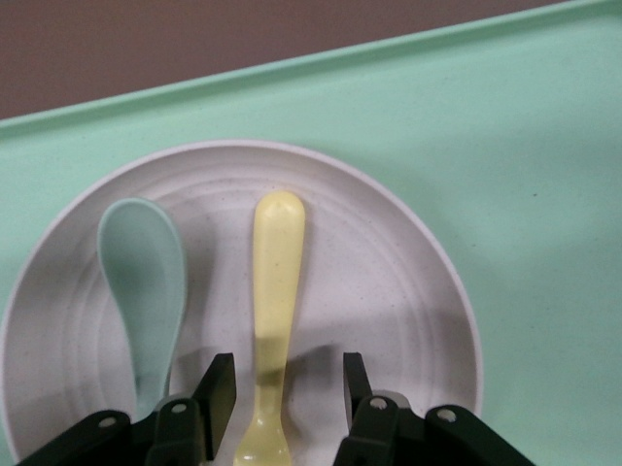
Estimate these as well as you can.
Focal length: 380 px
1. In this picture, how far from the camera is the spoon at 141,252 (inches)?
around 6.2 in
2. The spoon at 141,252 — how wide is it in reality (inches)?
around 1.1 in
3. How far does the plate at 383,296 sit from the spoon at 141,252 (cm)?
around 10.7 cm
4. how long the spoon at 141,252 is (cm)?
around 7.7 cm
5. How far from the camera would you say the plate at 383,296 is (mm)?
around 171 mm
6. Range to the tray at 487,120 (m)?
around 0.169 m
